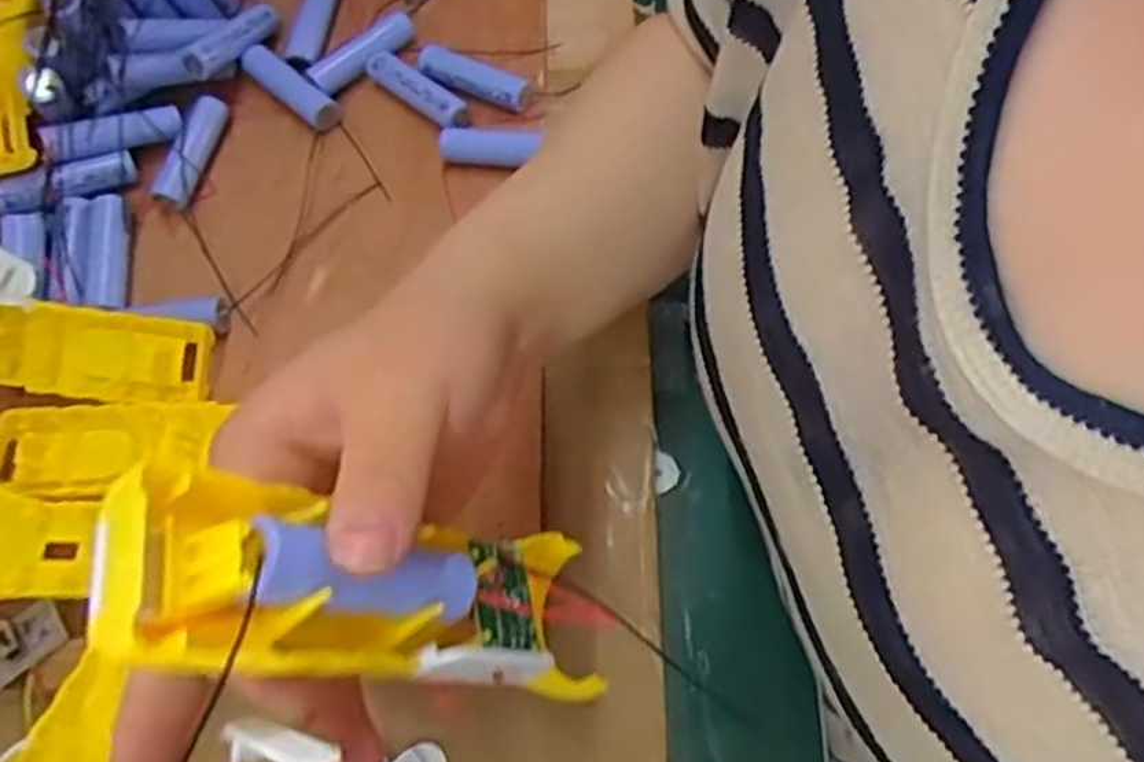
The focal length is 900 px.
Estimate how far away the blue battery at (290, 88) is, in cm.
50.7
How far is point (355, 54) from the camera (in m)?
0.511
